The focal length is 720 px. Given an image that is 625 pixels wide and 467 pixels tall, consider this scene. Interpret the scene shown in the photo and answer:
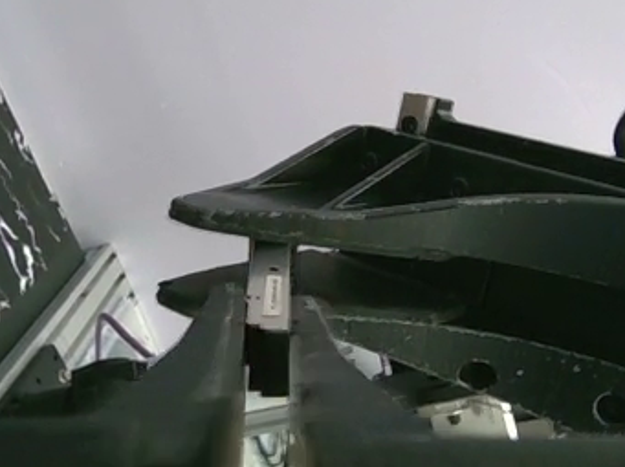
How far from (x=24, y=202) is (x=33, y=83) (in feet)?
0.511

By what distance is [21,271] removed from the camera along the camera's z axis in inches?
28.05

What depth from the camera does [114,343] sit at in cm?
85.5

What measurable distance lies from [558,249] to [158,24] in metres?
0.693

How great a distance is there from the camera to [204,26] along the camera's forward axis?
780 millimetres

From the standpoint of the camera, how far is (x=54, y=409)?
0.613 metres

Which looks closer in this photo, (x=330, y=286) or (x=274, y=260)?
(x=274, y=260)

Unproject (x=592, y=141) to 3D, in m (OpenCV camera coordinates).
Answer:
(0.312, -0.103, 0.806)

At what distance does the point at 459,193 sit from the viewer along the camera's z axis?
201 mm

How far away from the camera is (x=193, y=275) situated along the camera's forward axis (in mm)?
173

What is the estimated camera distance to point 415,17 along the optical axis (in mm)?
759

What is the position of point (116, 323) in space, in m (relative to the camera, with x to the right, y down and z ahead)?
(-0.240, 0.109, 0.864)

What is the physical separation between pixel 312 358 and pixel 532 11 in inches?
28.59

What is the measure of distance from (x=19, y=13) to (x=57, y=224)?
0.242m

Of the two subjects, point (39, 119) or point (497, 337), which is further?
point (39, 119)

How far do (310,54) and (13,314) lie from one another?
1.353 feet

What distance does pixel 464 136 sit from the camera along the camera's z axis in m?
0.217

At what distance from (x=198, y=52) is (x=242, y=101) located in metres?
0.074

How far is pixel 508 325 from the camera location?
0.185 metres

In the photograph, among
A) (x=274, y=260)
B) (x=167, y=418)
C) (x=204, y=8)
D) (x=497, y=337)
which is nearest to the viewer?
(x=167, y=418)

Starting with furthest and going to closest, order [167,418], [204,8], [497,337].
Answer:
[204,8]
[497,337]
[167,418]

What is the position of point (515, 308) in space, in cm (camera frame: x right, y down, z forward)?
(5.3, 2.0, 19.1)
